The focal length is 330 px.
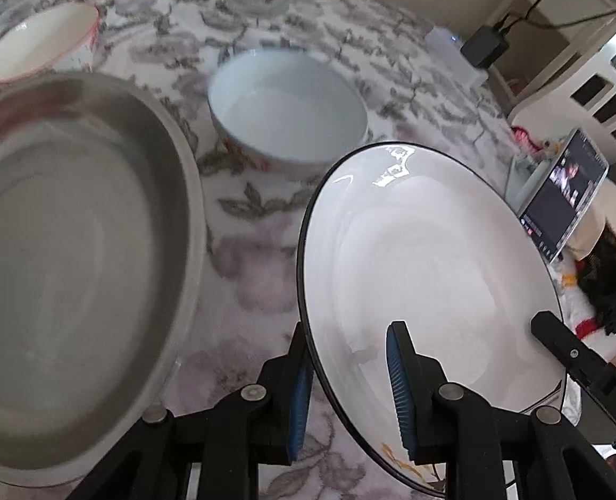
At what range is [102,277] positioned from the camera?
15.1cm

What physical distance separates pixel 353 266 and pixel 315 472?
132mm

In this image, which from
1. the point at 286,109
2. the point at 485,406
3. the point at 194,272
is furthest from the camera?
the point at 286,109

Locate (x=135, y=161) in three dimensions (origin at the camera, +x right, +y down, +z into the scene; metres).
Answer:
(-0.103, -0.051, 0.170)

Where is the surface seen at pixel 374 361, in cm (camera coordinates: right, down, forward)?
(3.1, 5.3, 14.5)

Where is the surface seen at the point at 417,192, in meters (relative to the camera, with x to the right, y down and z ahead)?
(0.062, -0.033, 0.177)

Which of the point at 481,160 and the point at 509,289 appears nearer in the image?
the point at 509,289

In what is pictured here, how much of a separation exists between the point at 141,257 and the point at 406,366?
5.60 inches

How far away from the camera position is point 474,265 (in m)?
0.18

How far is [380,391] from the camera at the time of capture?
0.462 feet

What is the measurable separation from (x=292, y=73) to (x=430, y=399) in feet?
0.80

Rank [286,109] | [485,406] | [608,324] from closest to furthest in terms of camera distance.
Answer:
[485,406] < [286,109] < [608,324]

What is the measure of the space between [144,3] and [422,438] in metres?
0.46

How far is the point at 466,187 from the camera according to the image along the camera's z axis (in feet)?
0.60

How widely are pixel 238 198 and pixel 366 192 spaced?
3.96 inches

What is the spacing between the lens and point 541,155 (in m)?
0.41

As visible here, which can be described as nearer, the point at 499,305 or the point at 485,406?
the point at 485,406

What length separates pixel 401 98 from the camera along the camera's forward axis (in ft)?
1.08

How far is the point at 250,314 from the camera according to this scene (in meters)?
0.20

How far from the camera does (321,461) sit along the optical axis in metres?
0.17

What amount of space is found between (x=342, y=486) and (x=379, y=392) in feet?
0.29

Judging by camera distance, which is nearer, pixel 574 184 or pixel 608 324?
pixel 574 184

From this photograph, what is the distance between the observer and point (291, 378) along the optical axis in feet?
0.29
